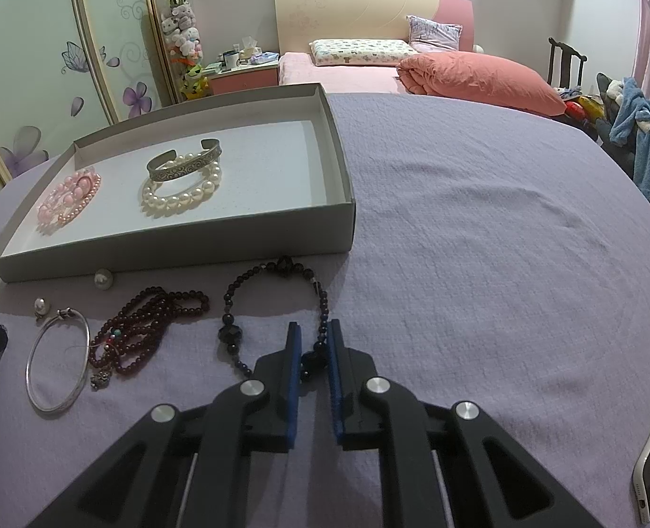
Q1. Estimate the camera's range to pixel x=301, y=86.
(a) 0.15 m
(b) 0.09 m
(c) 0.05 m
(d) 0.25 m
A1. d

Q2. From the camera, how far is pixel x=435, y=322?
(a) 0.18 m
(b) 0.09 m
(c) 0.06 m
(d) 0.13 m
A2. d

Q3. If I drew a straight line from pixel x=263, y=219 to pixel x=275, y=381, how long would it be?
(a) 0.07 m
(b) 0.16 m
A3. a

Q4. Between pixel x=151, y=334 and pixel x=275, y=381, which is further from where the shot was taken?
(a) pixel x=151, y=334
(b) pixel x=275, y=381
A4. a

